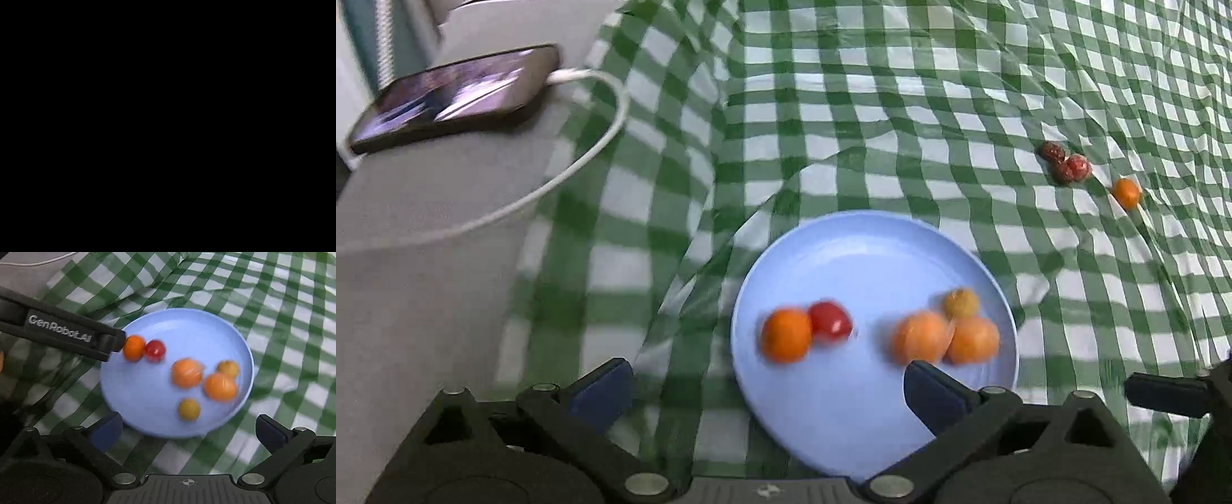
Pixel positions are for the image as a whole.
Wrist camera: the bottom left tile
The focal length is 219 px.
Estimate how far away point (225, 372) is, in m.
0.270
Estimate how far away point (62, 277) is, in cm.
26.4
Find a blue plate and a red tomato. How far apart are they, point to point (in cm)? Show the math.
Blue plate: pixel (191, 323), depth ≈ 33.1 cm
Red tomato: pixel (155, 350), depth ≈ 28.7 cm
Difference in the image plane ≈ 6.5 cm
Depth difference = 33.1 - 28.7 = 4.4 cm
Total distance = √(difference in the image plane² + depth difference²) = √(6.5² + 4.4²) = 7.8 cm
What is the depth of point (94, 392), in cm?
27.2
